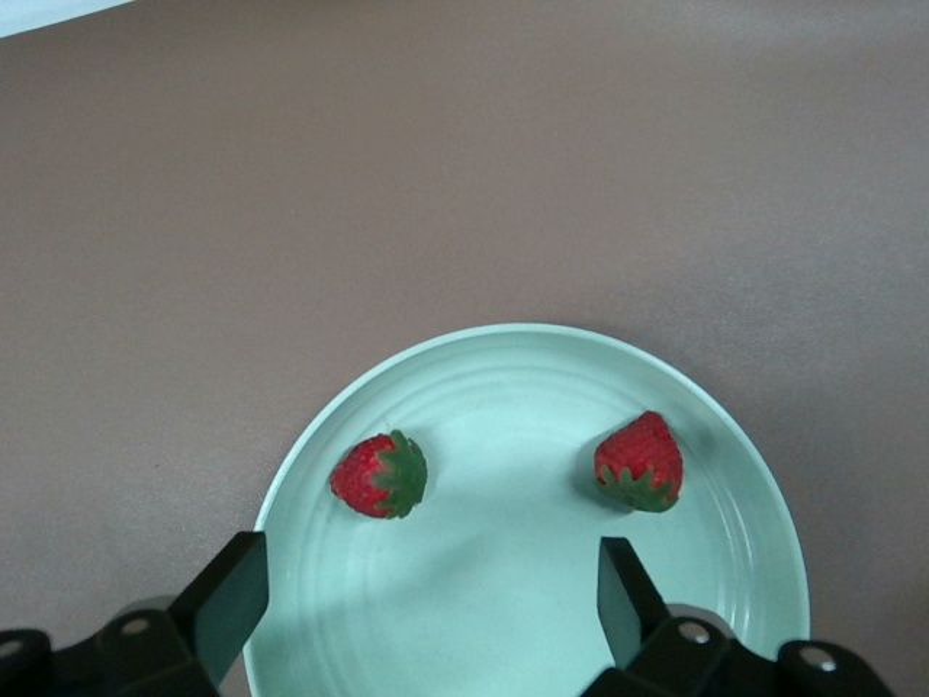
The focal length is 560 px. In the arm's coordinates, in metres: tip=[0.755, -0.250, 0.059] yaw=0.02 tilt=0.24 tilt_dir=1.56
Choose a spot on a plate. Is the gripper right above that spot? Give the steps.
Plate: pixel (508, 339)
Going straight down, the gripper lands at: (442, 536)
Error right in the image: about 0.026 m
Error up in the image: about 0.073 m
Image right, in the arm's axes = (cos(yaw), sin(yaw)) = (cos(0.02), sin(0.02)) = (1.000, 0.020)
Image up, in the arm's axes = (-sin(yaw), cos(yaw)) = (-0.020, 1.000)
Move = error right * image right + error up * image up = 0.026 * (1.000, 0.020) + 0.073 * (-0.020, 1.000) = (0.025, 0.074) m
Goal = tip + move = (0.755, -0.250) + (0.025, 0.074) = (0.780, -0.176) m
Length of the move = sqrt(0.025^2 + 0.074^2) = 0.078 m
Lined up (within 0.02 m)? 0.078 >= 0.02, so no
